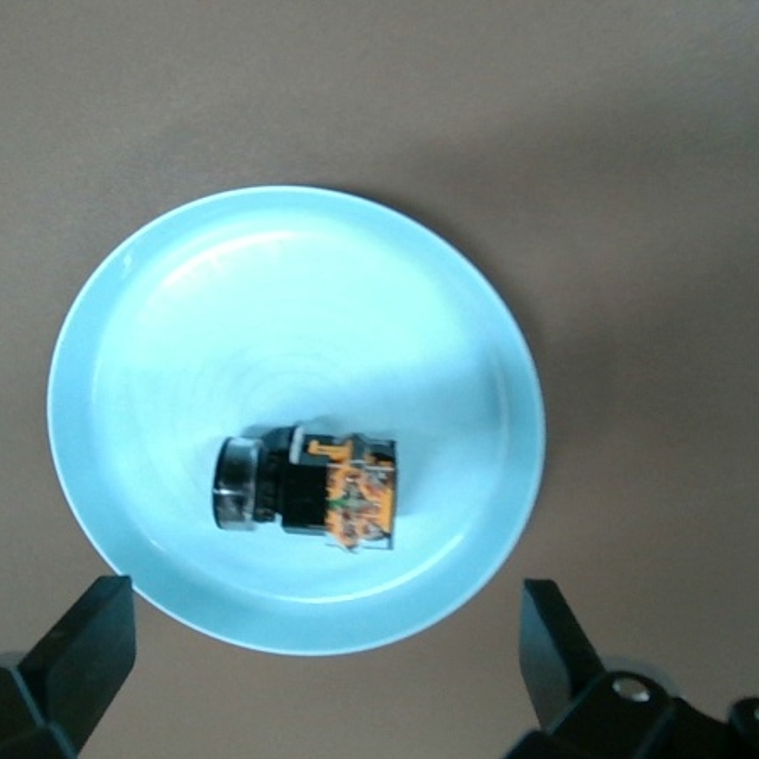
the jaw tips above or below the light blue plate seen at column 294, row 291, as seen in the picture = Below.
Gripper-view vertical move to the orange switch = Up.
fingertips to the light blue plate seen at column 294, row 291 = 17 mm left, 83 mm up, 87 mm forward.
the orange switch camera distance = 234 mm.
